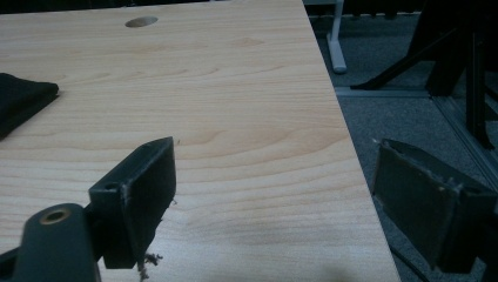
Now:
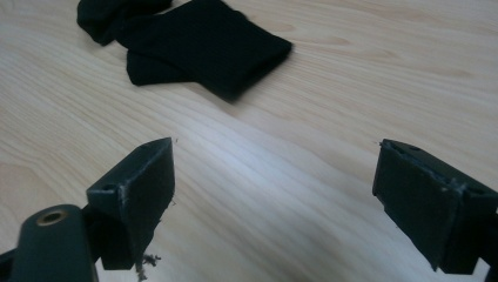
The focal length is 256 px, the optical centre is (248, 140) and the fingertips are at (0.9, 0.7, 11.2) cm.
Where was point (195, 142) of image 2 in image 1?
out of view
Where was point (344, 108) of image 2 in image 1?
[101, 113]
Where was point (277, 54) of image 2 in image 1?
[41, 93]
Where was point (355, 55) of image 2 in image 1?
[114, 80]
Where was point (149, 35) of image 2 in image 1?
out of view
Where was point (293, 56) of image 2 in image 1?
[63, 94]
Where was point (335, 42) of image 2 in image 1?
[99, 76]
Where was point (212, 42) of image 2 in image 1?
out of view
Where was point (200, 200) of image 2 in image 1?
out of view
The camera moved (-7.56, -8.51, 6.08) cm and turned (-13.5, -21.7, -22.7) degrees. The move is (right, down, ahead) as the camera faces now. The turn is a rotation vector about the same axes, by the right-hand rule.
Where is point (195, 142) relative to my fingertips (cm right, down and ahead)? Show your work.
In image 1: out of view, so can't triangulate
Depth by eye ≈ 16.3 cm
Right of the camera = (x − centre x) × depth ÷ focal length = (195 − 248) × 16.3 ÷ 256 = -3.4 cm
Down from the camera = (y − centre y) × depth ÷ focal length = (142 − 140) × 16.3 ÷ 256 = 0.1 cm
Offset = (right, down, depth) − fingertips = (-3.4, 0.1, 16.3) − (0.9, 0.7, 11.2) = (-4.3, -0.6, 5.1) cm
Between the fingers? no
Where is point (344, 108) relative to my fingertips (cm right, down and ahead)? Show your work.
In image 1: (101, 113)
Lens distortion: small
With the camera's turn undone = (101, 113) rotated by (13.5, 21.7, 22.7) degrees = (235, 22)
Parallax in x = 235 − 344 = -109 px
Pixels from centre = 235 − 248 = -13 px
Depth = (focal length × move right − pixels from centre × move ahead) ÷ parallax = (256 × (-7.56) − (-13) × 6.08) ÷ (-109) = (-1935.36 − (-79.04)) ÷ (-109) = -1856.32 ÷ (-109) = 17.0 cm
Right of the camera = (x − centre x) × depth ÷ focal length = (344 − 248) × 17.0 ÷ 256 = 6.4 cm
Down from the camera = (y − centre y) × depth ÷ focal length = (108 − 140) × 17.0 ÷ 256 = -2.1 cm
Offset = (right, down, depth) − fingertips = (6.4, -2.1, 17.0) − (0.9, 0.7, 11.2) = (5.5, -2.8, 5.8) cm
Between the fingers? no
